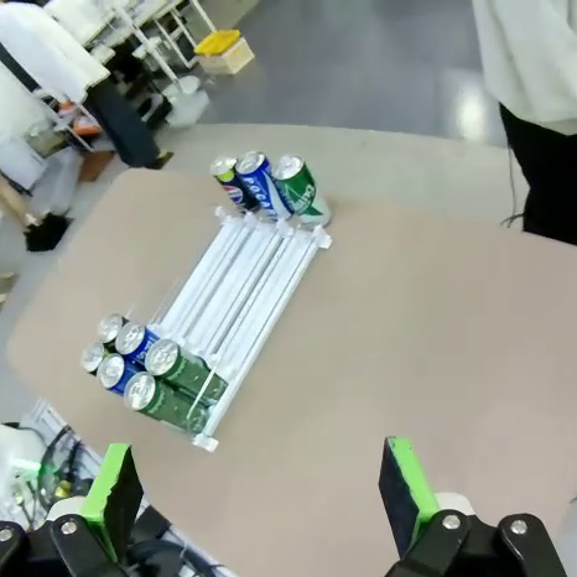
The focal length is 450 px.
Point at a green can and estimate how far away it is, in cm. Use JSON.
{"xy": [291, 173], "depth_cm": 64.8}
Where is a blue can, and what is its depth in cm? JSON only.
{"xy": [253, 167], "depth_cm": 69.2}
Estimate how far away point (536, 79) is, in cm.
52.4
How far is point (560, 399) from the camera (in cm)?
45.9
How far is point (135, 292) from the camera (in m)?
0.882
